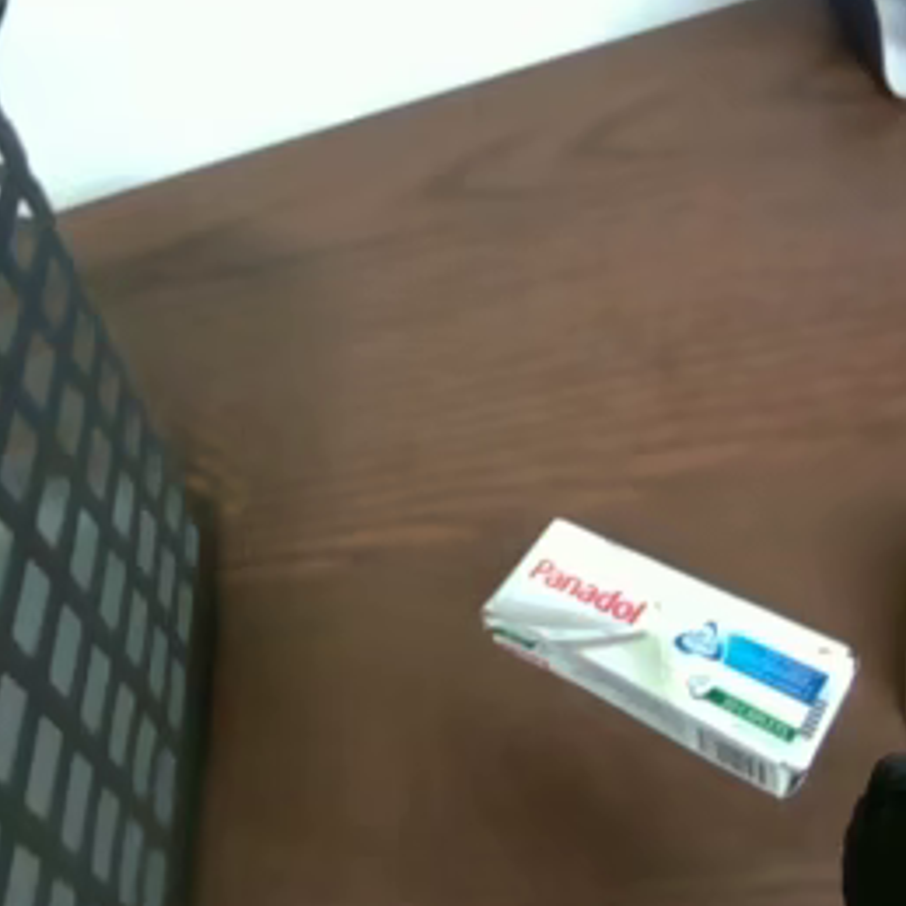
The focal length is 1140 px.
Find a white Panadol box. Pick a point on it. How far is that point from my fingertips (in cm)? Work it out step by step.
Where the fingertips would meet: pixel (349, 814), depth ≈ 9.5 cm
White Panadol box: pixel (659, 641), depth ≈ 39.4 cm
Forward = object depth − fingertip depth = 39.4 − 9.5 = 29.9 cm
Right of the fingertips ≈ 10.4 cm
Down from the fingertips ≈ 4.6 cm
Total distance = √(forward² + right² + down²) = √(29.9² + 10.4² + 4.6²) = 32.0 cm
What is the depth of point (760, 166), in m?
0.580
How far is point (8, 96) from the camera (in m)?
0.708
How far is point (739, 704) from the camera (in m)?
0.368
